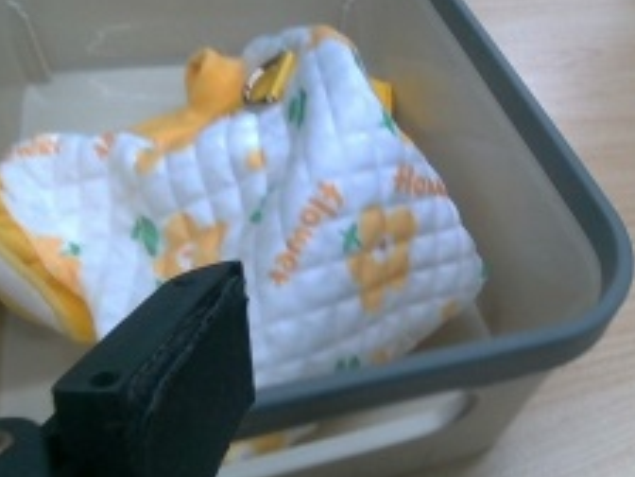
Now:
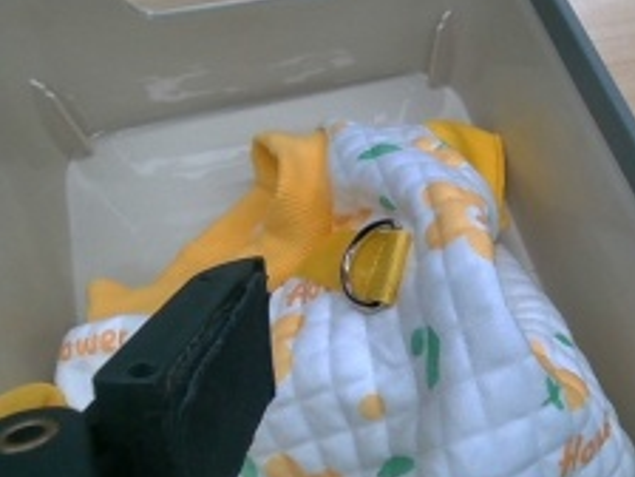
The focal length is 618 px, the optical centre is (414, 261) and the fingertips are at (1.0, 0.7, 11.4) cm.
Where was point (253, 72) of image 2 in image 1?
[194, 31]
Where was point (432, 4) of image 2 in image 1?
out of view
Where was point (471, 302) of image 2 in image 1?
[332, 65]
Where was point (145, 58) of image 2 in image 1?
[107, 5]
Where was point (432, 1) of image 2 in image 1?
out of view
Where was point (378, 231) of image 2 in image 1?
[272, 62]
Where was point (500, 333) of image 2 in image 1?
[351, 77]
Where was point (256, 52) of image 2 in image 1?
[198, 12]
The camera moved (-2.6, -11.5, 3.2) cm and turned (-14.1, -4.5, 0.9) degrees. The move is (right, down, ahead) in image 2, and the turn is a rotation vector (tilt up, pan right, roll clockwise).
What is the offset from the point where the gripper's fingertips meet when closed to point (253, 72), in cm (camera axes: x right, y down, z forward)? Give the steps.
Same point in image 1: (194, 31)
Lens distortion: small
With the camera's turn undone = (194, 31) rotated by (14.1, 4.5, -0.9) degrees = (217, -151)
Shift in y = -151 - 72 = -223 px
Pixels from centre = -151 - 261 = -412 px
Depth = (focal length * move down - pixels from centre * move ahead) / shift = (618 * (-11.5) - (-412) * 3.2) / (-223) = (-7107 - (-1318.4)) / (-223) = -5788.6 / (-223) = 26.0 cm
Right of the camera = (x - centre x) * depth / focal length = (253 - 414) * 26.0 / 618 = -6.8 cm
Down from the camera = (y - centre y) * depth / focal length = (72 - 261) * 26.0 / 618 = -8.0 cm
From the fingertips = (right, down, depth) - fingertips = (-6.8, -8.0, 26.0) - (1.0, 0.7, 11.4) = (-7.8, -8.7, 14.6) cm
Is that point where the fingertips would close? no
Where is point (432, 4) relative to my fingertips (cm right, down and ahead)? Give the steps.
Same point in image 1: out of view, so can't triangulate
Depth: about 25.2 cm
Right of the camera = (x - centre x) * depth / focal length = (432 - 414) * 25.2 / 618 = 0.7 cm
Down from the camera = (y - centre y) * depth / focal length = (4 - 261) * 25.2 / 618 = -10.5 cm
From the fingertips = (right, down, depth) - fingertips = (0.7, -10.5, 25.2) - (1.0, 0.7, 11.4) = (-0.3, -11.2, 13.8) cm
Is that point where the fingertips would close? no
